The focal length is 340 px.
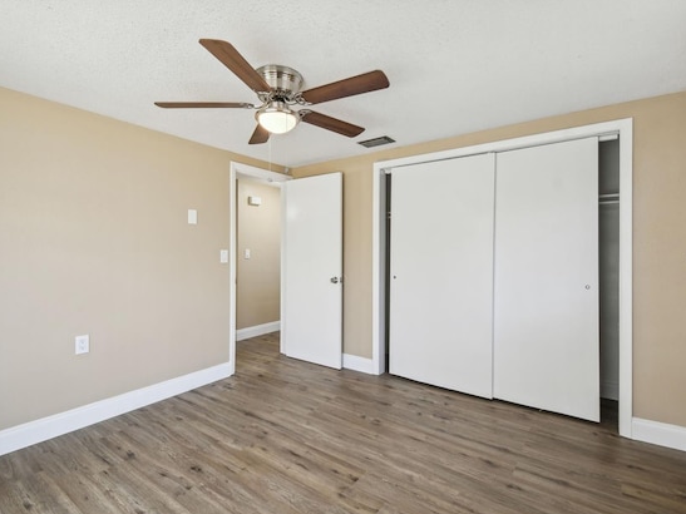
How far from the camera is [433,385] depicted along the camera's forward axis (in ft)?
10.6

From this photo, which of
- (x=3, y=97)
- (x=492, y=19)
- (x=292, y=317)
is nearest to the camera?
(x=492, y=19)

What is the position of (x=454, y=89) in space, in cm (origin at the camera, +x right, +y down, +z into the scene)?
(71, -107, 220)

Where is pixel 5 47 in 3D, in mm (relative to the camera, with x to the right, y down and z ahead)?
(-1721, -1068, 1637)

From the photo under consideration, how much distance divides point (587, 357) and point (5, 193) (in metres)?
4.16

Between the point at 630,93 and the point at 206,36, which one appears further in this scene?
the point at 630,93

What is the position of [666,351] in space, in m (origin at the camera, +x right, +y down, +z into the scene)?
(2.12, 0.62, 2.31)

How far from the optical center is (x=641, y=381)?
7.78 feet

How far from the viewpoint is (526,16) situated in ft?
5.05

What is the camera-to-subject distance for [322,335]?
12.5 ft

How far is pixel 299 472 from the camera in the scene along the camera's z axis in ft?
6.43

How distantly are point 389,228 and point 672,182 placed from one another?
2175mm

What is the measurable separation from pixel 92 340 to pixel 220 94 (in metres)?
2.02

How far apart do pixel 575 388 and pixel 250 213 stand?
425 cm

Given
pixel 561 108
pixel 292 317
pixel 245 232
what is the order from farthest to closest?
pixel 245 232, pixel 292 317, pixel 561 108

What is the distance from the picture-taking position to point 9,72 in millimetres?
1859

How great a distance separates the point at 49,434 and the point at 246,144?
274 cm

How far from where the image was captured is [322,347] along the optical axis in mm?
3819

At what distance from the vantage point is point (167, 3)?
1394mm

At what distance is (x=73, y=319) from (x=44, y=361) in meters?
0.31

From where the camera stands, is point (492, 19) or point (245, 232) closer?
point (492, 19)

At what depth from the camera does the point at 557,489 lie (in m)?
1.87
